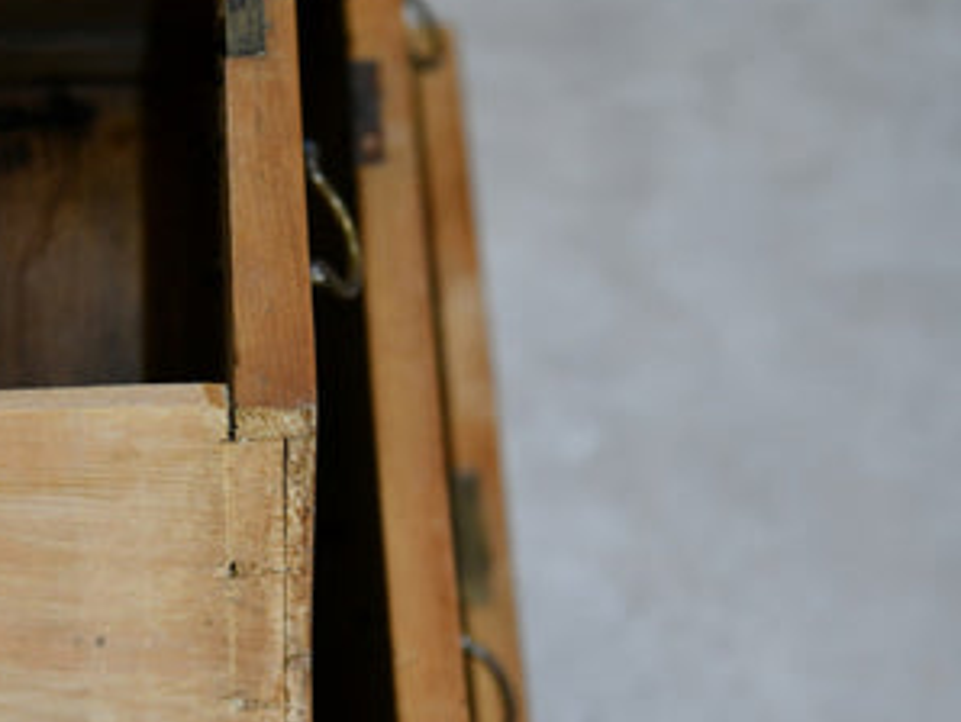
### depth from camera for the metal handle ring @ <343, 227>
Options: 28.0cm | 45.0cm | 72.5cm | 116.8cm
116.8cm

